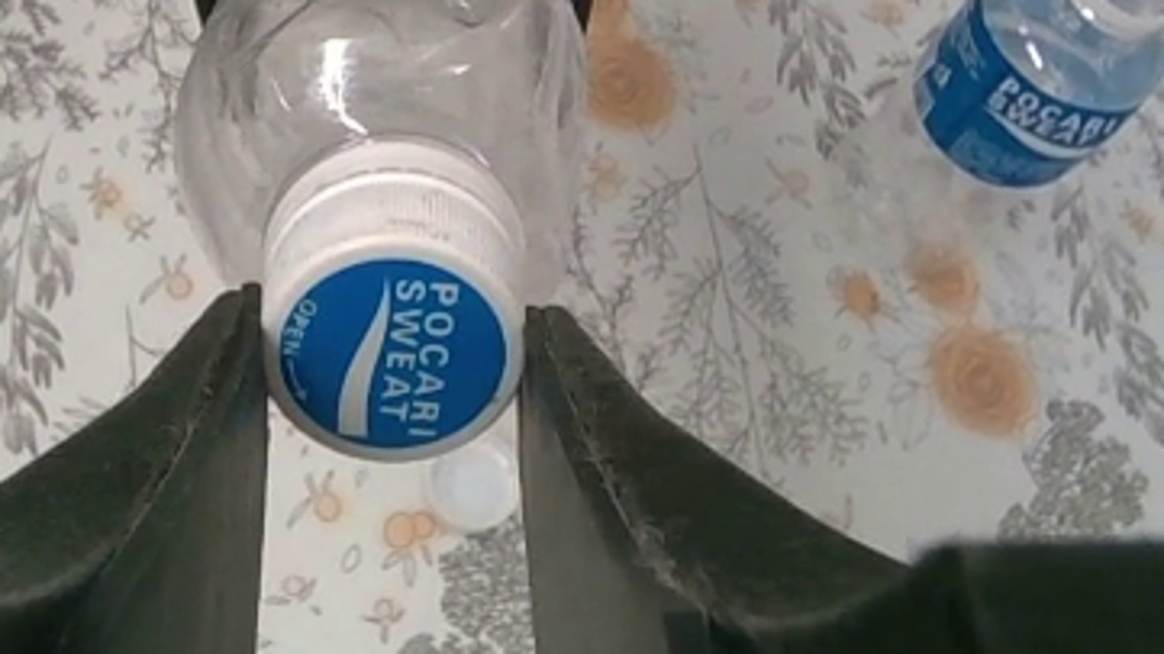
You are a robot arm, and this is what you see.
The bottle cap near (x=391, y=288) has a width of 2.8 cm.
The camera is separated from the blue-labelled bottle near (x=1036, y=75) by 37.9 cm.
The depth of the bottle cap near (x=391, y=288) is 13.4 cm.
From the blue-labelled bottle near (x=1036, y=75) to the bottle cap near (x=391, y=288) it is 31.3 cm.
